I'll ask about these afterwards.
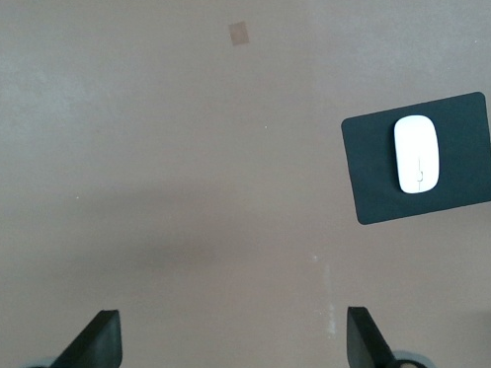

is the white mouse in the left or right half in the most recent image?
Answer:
Right.
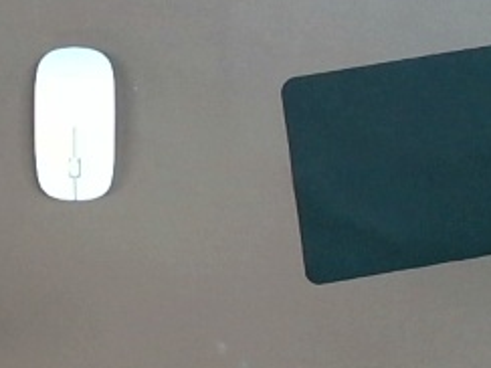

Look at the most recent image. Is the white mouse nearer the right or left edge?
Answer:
Left.
